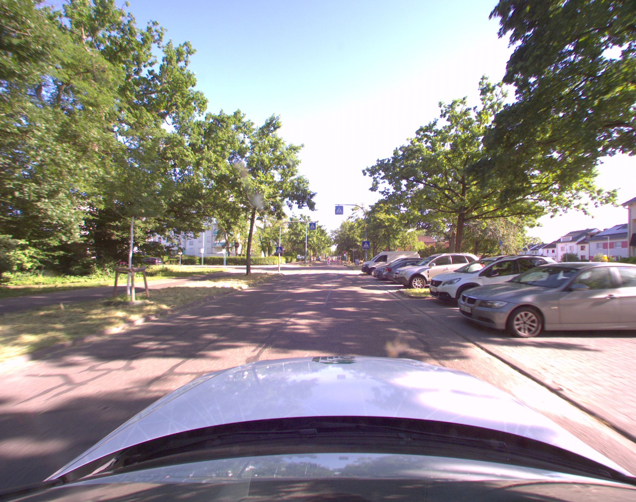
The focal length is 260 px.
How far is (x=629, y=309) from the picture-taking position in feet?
15.1

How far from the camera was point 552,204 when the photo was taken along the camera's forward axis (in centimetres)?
1582

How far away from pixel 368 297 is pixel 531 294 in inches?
218

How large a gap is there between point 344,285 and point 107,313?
1006cm

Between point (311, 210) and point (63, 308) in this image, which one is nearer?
point (63, 308)

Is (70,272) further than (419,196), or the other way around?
(70,272)

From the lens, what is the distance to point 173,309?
8225 mm

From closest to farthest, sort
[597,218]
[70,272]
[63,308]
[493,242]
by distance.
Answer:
[63,308]
[597,218]
[70,272]
[493,242]

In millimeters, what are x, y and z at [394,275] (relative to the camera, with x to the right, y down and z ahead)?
(3906, 1230, 13097)

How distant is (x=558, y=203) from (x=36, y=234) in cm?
3271

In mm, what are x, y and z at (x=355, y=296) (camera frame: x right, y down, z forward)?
(1459, 1751, 10061)

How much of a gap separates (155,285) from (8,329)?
8793 mm

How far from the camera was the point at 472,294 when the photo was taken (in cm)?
551

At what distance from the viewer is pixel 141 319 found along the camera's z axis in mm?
6890

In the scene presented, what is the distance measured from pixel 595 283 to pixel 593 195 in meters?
16.3

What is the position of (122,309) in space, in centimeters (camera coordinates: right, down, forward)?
(-509, 151, 706)

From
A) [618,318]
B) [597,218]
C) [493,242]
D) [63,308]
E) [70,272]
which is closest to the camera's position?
[618,318]

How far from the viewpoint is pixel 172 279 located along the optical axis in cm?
1714

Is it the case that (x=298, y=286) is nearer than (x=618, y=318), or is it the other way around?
(x=618, y=318)

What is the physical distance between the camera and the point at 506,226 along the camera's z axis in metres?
32.4

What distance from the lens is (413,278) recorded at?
12374mm

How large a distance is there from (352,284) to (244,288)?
5863mm

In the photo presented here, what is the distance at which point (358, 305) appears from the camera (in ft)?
26.6
